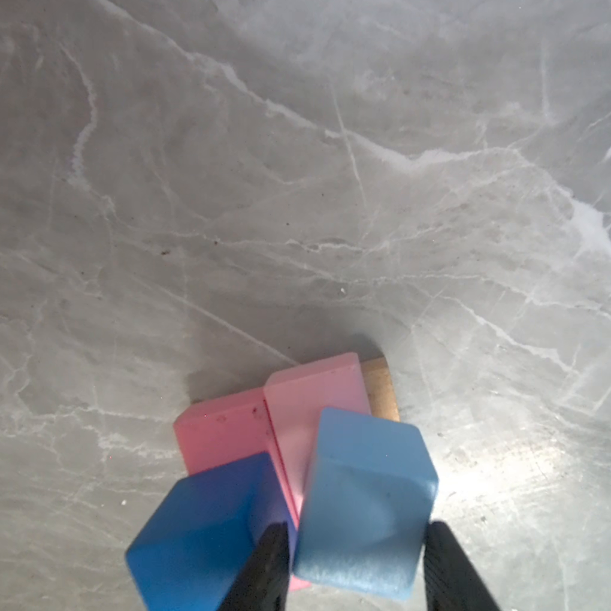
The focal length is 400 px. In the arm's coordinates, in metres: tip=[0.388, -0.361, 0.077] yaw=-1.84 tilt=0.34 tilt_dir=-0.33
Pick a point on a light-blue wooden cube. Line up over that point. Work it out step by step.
Light-blue wooden cube: pixel (366, 493)
Where the gripper would land: (353, 549)
Offset right in the picture ≈ 0.004 m
Offset up in the picture ≈ 0.013 m
Picture right, in the arm's axes = (cos(yaw), sin(yaw)) = (cos(-1.84), sin(-1.84)) = (-0.266, -0.964)
Picture up, in the arm's axes = (-sin(yaw), cos(yaw)) = (0.964, -0.266)
Move = offset right × picture right + offset up × picture up = 0.004 × (-0.266, -0.964) + 0.013 × (0.964, -0.266) = (0.011, -0.007) m
New position = tip + move = (0.388, -0.361) + (0.011, -0.007) = (0.399, -0.368) m
Distance to move = √(0.011² + (-0.007)²) = 0.013 m
Already lined up (within 0.02 m)? 0.013 < 0.02, so yes
